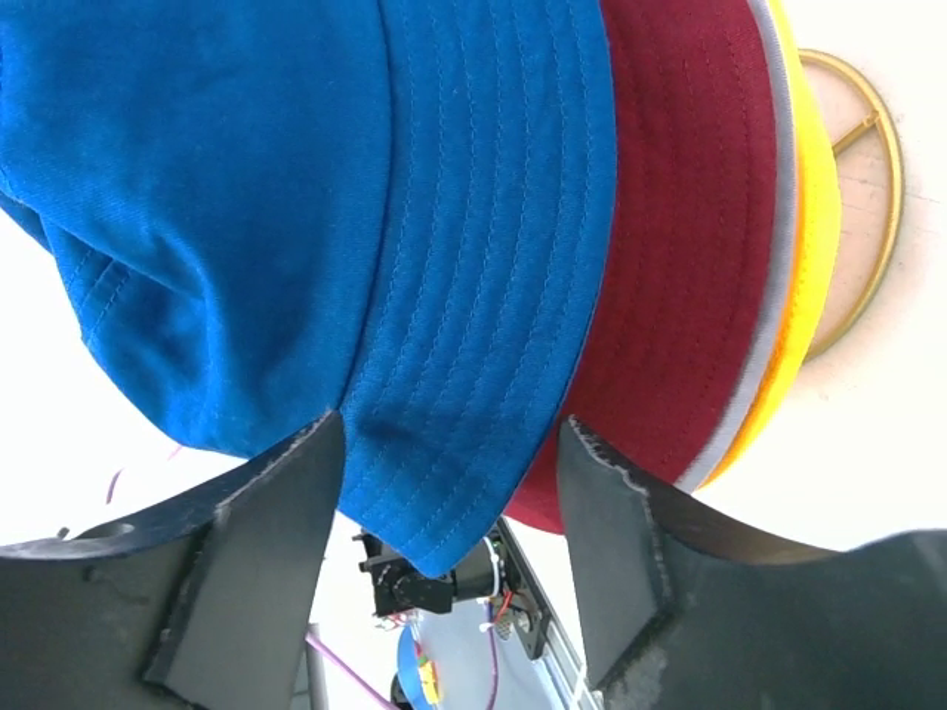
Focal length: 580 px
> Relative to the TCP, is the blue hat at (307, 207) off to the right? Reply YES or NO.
NO
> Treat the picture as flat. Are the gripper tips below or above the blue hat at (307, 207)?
The gripper tips appear below the blue hat at (307, 207) in the picture.
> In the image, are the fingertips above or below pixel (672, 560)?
In the image, the fingertips are above pixel (672, 560).
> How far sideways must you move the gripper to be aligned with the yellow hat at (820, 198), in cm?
About 9.6 centimetres right.
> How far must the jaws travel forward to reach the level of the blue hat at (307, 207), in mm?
29 millimetres in the pointing direction.
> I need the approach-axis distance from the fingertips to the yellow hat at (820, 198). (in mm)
47 millimetres in the pointing direction.
